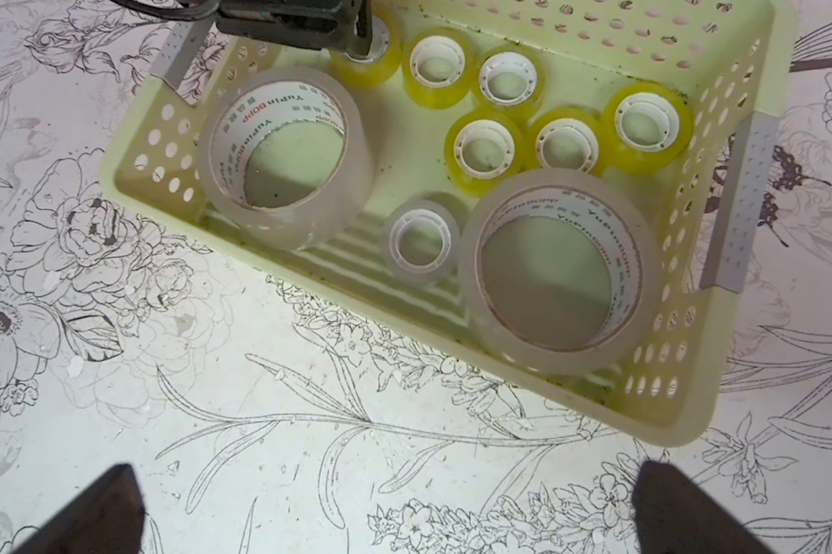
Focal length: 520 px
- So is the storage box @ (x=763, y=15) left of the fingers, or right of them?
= right
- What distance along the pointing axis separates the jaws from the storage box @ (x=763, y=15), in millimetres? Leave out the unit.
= 197
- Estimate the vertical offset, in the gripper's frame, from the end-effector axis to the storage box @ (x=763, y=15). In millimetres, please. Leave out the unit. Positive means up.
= +53
